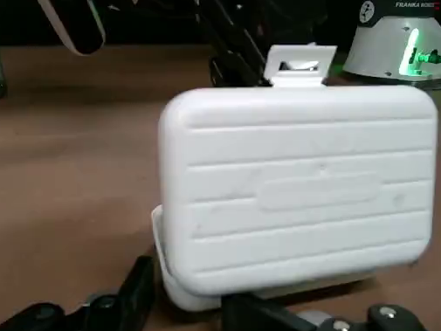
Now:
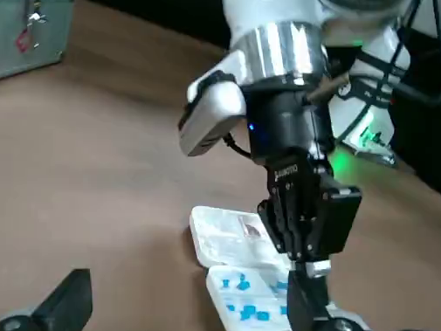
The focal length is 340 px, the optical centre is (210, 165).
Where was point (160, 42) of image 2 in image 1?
[141, 55]
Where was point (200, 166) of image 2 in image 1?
hidden
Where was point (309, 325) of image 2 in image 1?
on the gripper
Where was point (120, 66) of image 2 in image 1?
[85, 83]
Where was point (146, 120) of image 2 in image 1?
[108, 121]
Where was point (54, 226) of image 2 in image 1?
out of view
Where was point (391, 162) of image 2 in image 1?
out of view
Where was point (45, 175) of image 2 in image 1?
out of view
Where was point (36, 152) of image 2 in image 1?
out of view
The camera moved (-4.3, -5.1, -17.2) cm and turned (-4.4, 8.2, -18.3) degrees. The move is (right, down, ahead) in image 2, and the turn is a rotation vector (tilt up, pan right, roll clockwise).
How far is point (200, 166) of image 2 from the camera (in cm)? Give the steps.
Match in image 1: hidden, so can't triangulate
Depth by eye ≈ 48.1 cm
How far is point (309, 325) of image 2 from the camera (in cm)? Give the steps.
Match in image 1: it moves with the camera, so can't triangulate
Depth by eye ≈ 10.8 cm
